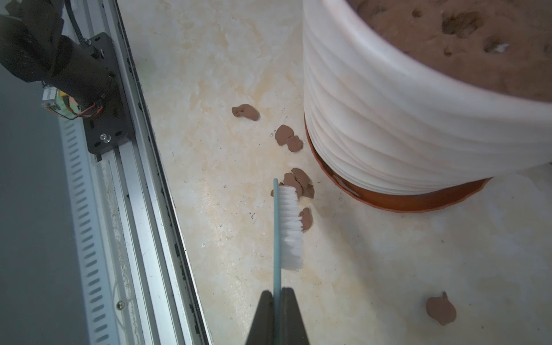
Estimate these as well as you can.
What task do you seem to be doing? Sweeping up spilled brown clumps
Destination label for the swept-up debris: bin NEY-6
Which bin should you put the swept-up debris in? The swept-up debris should go in bin NEY-6.
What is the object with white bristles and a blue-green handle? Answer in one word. Brush
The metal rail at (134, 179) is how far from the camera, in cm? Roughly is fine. 28 centimeters.
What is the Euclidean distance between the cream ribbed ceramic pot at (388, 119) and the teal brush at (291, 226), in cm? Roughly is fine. 7 centimeters.
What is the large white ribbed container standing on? A reddish-brown saucer
